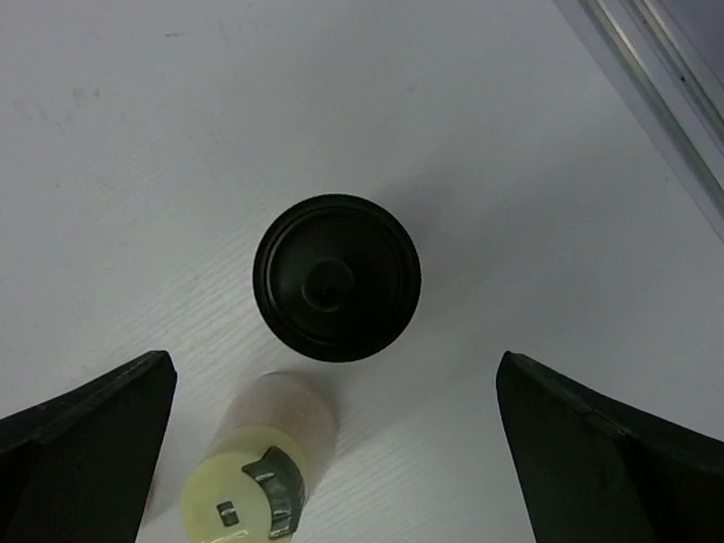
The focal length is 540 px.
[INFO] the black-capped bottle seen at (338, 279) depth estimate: 183 millimetres
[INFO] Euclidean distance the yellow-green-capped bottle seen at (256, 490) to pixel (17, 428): 123 millimetres
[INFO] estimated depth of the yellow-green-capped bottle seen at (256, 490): 196 millimetres
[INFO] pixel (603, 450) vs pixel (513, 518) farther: Pixel (513, 518)
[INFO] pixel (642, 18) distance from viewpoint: 300 millimetres
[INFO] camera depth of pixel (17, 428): 88 millimetres
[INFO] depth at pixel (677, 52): 303 millimetres
